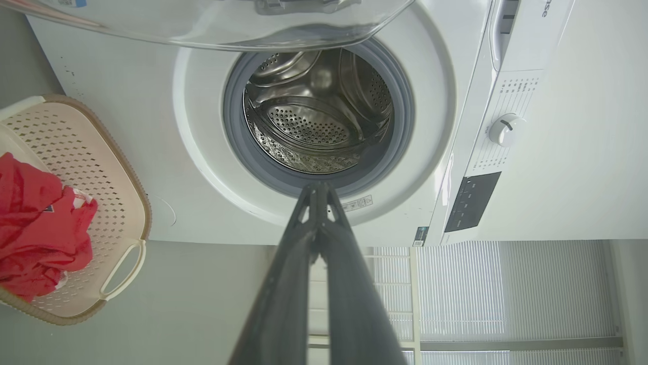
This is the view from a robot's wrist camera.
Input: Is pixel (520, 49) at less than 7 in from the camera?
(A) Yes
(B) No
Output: (B) No
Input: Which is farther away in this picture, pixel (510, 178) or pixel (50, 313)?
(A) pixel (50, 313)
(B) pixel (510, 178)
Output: (B) pixel (510, 178)
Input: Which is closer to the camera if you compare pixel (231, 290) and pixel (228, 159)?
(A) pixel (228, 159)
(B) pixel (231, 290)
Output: (A) pixel (228, 159)
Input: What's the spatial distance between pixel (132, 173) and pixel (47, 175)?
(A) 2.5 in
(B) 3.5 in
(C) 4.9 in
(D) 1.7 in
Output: (C) 4.9 in
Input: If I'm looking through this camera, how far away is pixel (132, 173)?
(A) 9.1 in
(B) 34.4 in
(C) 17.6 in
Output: (C) 17.6 in
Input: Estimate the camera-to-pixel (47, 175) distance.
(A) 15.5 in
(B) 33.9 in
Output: (A) 15.5 in
